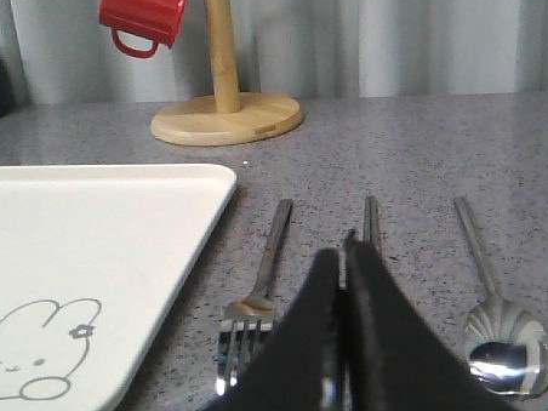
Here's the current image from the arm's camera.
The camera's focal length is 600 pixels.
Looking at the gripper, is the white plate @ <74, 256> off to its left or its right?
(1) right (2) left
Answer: (2)
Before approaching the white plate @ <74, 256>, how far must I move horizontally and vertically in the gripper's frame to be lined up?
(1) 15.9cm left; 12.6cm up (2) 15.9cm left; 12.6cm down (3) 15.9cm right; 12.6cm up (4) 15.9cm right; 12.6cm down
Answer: (2)
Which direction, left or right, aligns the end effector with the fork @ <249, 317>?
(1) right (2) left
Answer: (2)
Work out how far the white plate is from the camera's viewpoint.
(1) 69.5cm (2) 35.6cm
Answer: (2)
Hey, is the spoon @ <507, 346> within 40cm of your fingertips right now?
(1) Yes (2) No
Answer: (1)
